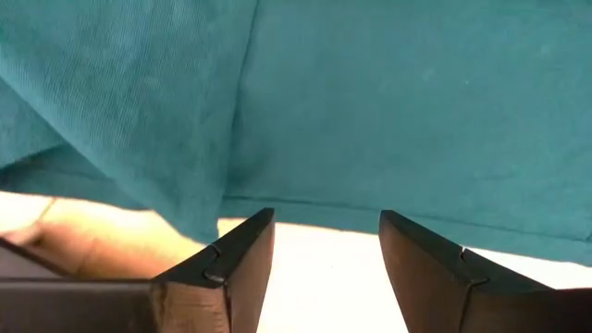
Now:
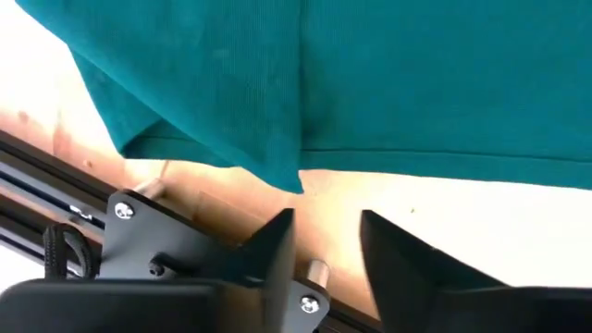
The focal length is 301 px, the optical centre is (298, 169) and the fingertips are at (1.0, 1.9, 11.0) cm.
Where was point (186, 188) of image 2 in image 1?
[73, 235]
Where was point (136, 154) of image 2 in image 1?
[11, 188]
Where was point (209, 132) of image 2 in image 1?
[120, 162]
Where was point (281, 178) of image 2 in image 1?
[197, 225]
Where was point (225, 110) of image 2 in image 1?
[144, 140]
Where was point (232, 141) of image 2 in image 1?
[147, 175]
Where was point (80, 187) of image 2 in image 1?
out of view
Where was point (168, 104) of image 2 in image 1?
[75, 120]
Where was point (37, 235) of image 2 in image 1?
out of view
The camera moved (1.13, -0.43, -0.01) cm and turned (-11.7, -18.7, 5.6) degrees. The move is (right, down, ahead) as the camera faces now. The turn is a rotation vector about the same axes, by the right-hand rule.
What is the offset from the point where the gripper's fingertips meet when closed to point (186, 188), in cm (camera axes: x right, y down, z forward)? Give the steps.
In image 1: (73, 235)
Lens distortion: small
Without the rotation = (73, 235) rotated by (11.7, 18.7, -5.6) degrees = (206, 180)
Parallax in x = 206 - 186 = 20 px
Pixels from centre = 206 - 298 = -92 px
Depth = (focal length × move right - pixels from centre × move ahead) / parallax = (301 × 1.13 - (-92) × (-0.01)) / 20 = (340.13 - 0.92) / 20 = 339.21 / 20 = 17.0 cm
Right of the camera = (x - centre x) × depth / focal length = (186 - 298) × 17.0 / 301 = -6.3 cm
Down from the camera = (y - centre y) × depth / focal length = (188 - 169) × 17.0 / 301 = 1.1 cm
From the fingertips = (right, down, depth) - fingertips = (-6.3, 1.1, 17.0) - (1.0, 1.9, 11.0) = (-7.3, -0.8, 6.0) cm
Between the fingers? no
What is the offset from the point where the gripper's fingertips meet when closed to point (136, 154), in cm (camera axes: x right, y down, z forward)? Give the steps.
In image 1: (11, 188)
Lens distortion: small
Without the rotation = (11, 188) rotated by (11.7, 18.7, -5.6) degrees = (158, 146)
Parallax in x = 158 - 136 = 22 px
Pixels from centre = 158 - 298 = -140 px
Depth = (focal length × move right - pixels from centre × move ahead) / parallax = (301 × 1.13 - (-140) × (-0.01)) / 22 = (340.13 - 1.4) / 22 = 338.73 / 22 = 15.4 cm
Right of the camera = (x - centre x) × depth / focal length = (136 - 298) × 15.4 / 301 = -8.3 cm
Down from the camera = (y - centre y) × depth / focal length = (154 - 169) × 15.4 / 301 = -0.8 cm
From the fingertips = (right, down, depth) - fingertips = (-8.3, -0.8, 15.4) - (1.0, 1.9, 11.0) = (-9.3, -2.7, 4.4) cm
Between the fingers? no
